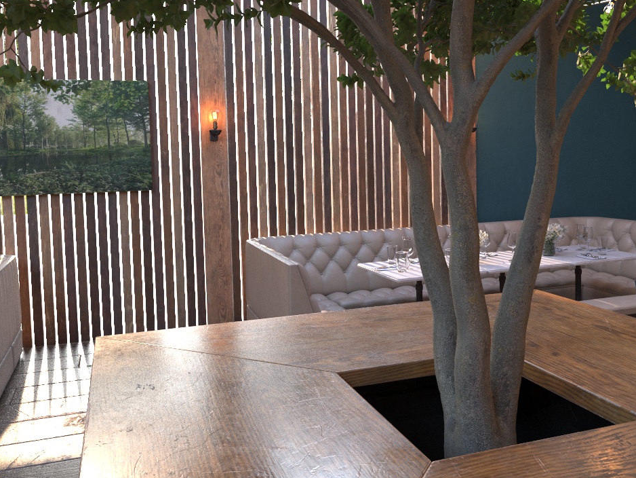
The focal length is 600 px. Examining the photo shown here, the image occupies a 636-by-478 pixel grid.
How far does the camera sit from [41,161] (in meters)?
5.13

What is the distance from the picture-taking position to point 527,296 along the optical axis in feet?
4.75

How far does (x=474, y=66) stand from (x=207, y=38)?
2907 millimetres

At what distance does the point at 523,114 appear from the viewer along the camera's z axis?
6768mm

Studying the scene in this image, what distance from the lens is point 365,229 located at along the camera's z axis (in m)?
6.25

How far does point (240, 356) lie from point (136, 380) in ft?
1.02

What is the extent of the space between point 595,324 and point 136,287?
440 cm

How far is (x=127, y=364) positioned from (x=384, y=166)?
481cm

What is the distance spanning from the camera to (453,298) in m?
1.37

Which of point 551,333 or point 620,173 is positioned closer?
point 551,333

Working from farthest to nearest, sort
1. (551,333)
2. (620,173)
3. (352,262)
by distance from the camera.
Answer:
(620,173)
(352,262)
(551,333)

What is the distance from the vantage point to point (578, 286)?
5570mm

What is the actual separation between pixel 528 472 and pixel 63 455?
2959mm

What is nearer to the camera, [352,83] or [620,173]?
[352,83]

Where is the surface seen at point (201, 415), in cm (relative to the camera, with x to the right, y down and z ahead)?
(-26, 40, 138)

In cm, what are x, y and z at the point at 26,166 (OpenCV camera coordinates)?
(-250, -63, 510)

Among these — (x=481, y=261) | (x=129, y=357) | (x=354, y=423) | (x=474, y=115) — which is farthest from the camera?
(x=481, y=261)

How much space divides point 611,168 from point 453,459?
7.03 meters

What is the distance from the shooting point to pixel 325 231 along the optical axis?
6116mm

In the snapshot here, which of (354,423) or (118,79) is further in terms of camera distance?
(118,79)

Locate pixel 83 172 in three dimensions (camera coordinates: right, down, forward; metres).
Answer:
(-2.07, -0.59, 5.26)

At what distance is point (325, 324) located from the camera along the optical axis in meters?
2.12

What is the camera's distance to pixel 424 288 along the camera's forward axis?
19.3 feet
